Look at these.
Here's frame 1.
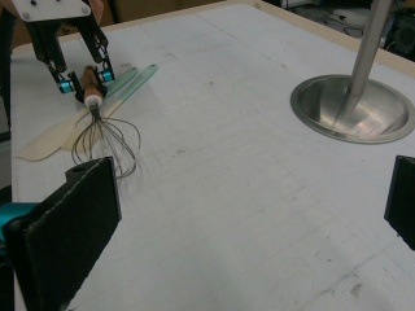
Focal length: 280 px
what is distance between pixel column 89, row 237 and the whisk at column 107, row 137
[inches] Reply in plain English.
Pixel column 89, row 237 and the whisk at column 107, row 137 sit about 10.7 in from each other.

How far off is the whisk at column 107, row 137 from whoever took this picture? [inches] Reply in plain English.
Measured from the camera, the whisk at column 107, row 137 is 13.0 in away.

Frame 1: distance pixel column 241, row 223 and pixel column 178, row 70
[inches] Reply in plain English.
The estimated distance from pixel column 178, row 70 to pixel column 241, row 223 is 11.4 in.

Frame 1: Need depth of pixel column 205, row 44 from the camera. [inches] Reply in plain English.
The estimated depth of pixel column 205, row 44 from the camera is 19.9 in.

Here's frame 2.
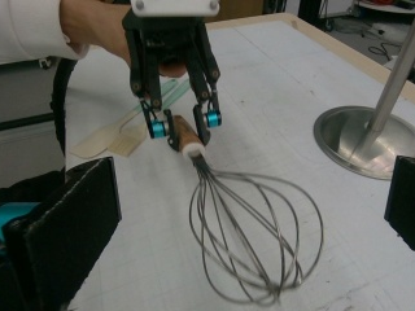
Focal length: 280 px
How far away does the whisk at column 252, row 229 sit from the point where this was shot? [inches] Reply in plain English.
Measured from the camera, the whisk at column 252, row 229 is 10.9 in away.

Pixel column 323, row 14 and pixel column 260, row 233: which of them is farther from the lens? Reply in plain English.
Of the two, pixel column 323, row 14 and pixel column 260, row 233, the farther is pixel column 323, row 14.

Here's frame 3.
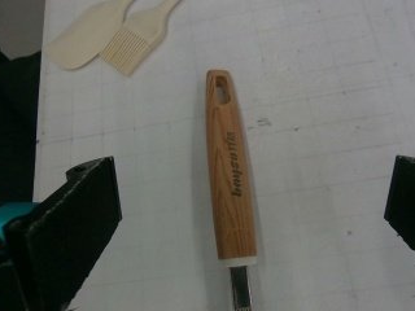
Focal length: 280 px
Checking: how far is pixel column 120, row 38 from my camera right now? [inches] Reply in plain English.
From the look of it, pixel column 120, row 38 is 8.6 in from the camera.

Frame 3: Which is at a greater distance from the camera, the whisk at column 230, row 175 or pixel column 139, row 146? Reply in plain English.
From the camera's viewpoint, the farther of the whisk at column 230, row 175 and pixel column 139, row 146 is pixel column 139, row 146.

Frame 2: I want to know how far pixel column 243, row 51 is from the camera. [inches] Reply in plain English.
The distance from the camera to pixel column 243, row 51 is 22.5 in.

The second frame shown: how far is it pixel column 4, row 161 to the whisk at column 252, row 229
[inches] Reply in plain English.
The distance of pixel column 4, row 161 from the whisk at column 252, row 229 is about 53.6 in.

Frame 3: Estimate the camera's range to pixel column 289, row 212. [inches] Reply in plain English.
Pixel column 289, row 212 sits 6.5 in from the camera.

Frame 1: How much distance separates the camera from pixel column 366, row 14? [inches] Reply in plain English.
The estimated depth of pixel column 366, row 14 from the camera is 85.4 in.

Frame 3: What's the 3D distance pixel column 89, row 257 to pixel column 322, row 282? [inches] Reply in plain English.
Straight-line distance, pixel column 89, row 257 to pixel column 322, row 282: 5.1 in.

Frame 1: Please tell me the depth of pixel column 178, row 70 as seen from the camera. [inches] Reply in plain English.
Pixel column 178, row 70 lies at roughly 17.3 in from the camera.

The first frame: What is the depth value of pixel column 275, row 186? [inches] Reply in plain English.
The photo places pixel column 275, row 186 at a depth of 10.2 in.

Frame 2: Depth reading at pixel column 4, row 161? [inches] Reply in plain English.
Relative to the camera, pixel column 4, row 161 sits at a depth of 50.0 in.

